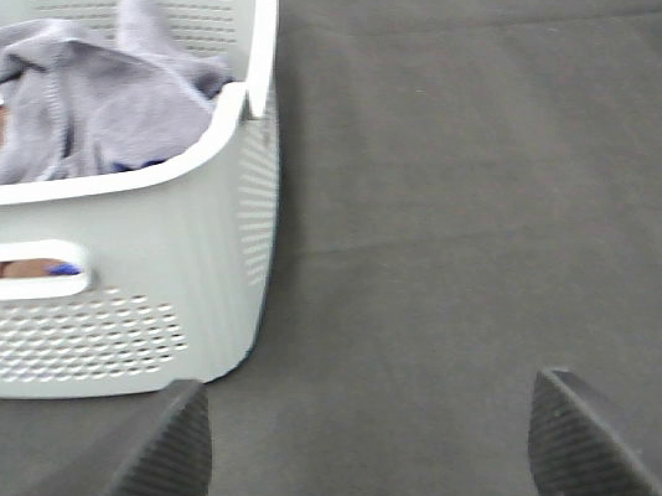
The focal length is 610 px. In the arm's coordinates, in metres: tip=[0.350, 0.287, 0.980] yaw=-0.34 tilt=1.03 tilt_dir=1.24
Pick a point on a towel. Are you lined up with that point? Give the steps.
Towel: pixel (94, 99)
Going straight down, the gripper lands: below the image
Gap right in the image ≈ -0.189 m
Gap up in the image ≈ 0.309 m
Image right, in the arm's axes = (cos(yaw), sin(yaw)) = (cos(-0.34), sin(-0.34)) = (0.943, -0.333)
Image up, in the arm's axes = (-sin(yaw), cos(yaw)) = (0.333, 0.943)
Move = gap right × image right + gap up × image up = -0.189 × (0.943, -0.333) + 0.309 × (0.333, 0.943) = (-0.075, 0.354) m
Target = tip + move = (0.350, 0.287) + (-0.075, 0.354) = (0.275, 0.641) m
Distance to move = √((-0.075)² + 0.354²) = 0.362 m
Lined up (within 0.02 m)? 0.362 ≥ 0.02, so no
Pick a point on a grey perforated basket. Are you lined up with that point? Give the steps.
Grey perforated basket: pixel (155, 272)
Going straight down, the gripper lands: below the image
Gap right in the image ≈ -0.101 m
Gap up in the image ≈ 0.129 m
Image right, in the arm's axes = (cos(yaw), sin(yaw)) = (cos(-0.34), sin(-0.34)) = (0.943, -0.333)
Image up, in the arm's axes = (-sin(yaw), cos(yaw)) = (0.333, 0.943)
Move = gap right × image right + gap up × image up = -0.101 × (0.943, -0.333) + 0.129 × (0.333, 0.943) = (-0.052, 0.155) m
Target = tip + move = (0.350, 0.287) + (-0.052, 0.155) = (0.298, 0.442) m
Distance to move = √((-0.052)² + 0.155²) = 0.163 m
Lined up (within 0.02 m)? 0.163 ≥ 0.02, so no
